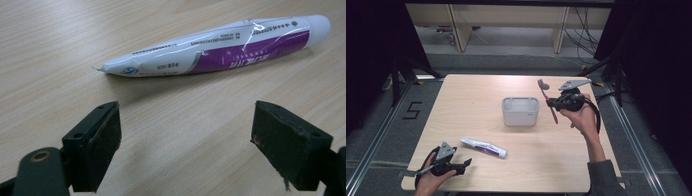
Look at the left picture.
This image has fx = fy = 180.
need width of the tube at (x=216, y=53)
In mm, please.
About 33 millimetres.
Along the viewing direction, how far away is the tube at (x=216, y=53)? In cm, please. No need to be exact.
About 14 centimetres.
